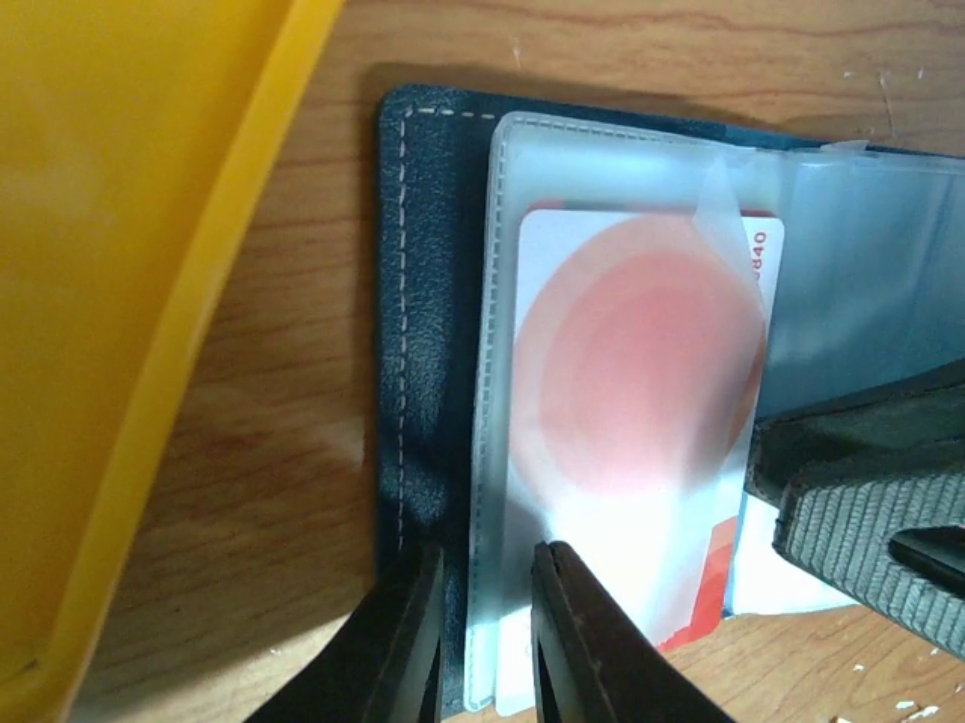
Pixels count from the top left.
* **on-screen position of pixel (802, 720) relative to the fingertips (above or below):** Below
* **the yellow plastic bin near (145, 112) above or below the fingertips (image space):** Above
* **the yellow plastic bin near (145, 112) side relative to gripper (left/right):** Left
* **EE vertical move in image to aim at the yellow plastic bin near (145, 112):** Up
